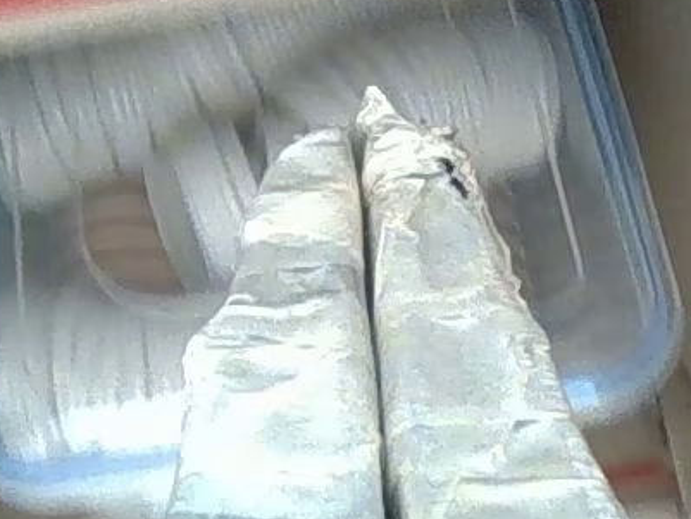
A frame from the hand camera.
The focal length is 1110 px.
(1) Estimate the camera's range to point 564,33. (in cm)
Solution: 52.0cm
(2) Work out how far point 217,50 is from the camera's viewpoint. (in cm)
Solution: 54.6cm
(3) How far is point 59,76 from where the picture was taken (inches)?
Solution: 21.4in
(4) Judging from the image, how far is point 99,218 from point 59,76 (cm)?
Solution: 7.5cm
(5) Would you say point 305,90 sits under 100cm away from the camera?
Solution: yep
